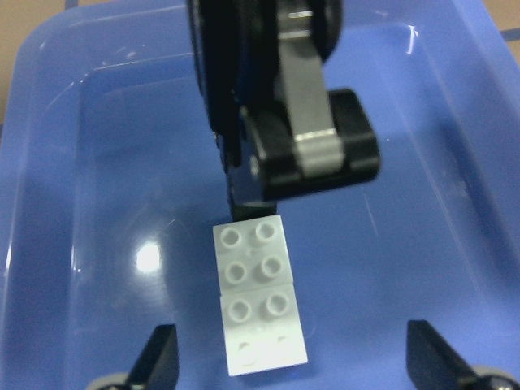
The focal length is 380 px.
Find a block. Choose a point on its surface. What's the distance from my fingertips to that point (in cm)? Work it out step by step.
Where the fingertips would meet: at (289, 331), depth ≈ 16.0 cm
Block: at (261, 318), depth ≈ 15.6 cm
Ahead = object depth − fingertip depth = 15.6 − 16.0 = -0.4 cm
Right of the fingertips ≈ -1.2 cm
Down from the fingertips ≈ -0.7 cm
Straight-line distance = √(ahead² + right² + down²) = √((-0.4)² + (-1.2)² + (-0.7)²) = 1.4 cm
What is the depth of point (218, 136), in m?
0.14
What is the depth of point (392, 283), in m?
0.18
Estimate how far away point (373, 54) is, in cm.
23.6
